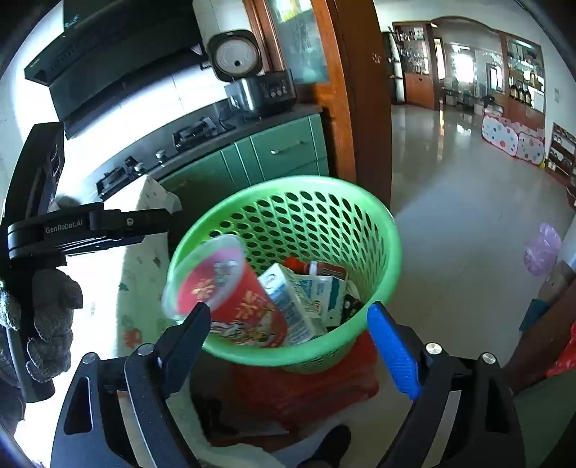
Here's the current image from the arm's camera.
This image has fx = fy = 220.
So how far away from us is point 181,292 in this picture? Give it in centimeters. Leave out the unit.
15.8
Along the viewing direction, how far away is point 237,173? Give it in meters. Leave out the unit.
0.778
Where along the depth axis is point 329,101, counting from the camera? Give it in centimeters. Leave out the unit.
74.7
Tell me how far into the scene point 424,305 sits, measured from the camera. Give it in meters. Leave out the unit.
0.735
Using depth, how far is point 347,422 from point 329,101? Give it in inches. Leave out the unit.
46.4
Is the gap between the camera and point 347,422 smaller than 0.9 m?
yes
